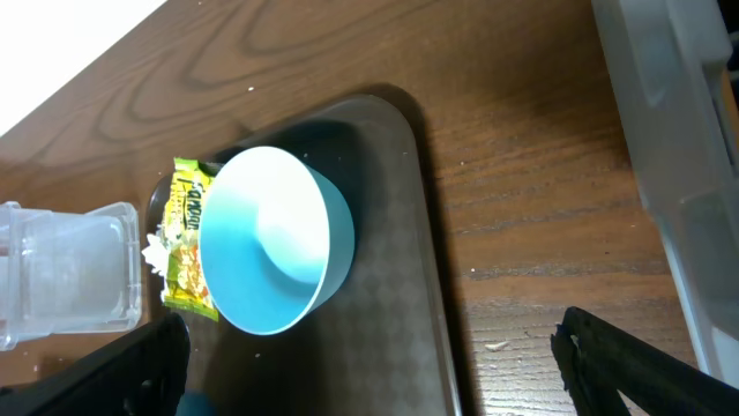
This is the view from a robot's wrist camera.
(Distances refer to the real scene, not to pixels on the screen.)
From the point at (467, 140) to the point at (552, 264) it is 8.4 cm.
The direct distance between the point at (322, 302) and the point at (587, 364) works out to 18.2 cm.
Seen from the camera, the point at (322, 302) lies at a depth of 24.5 cm.
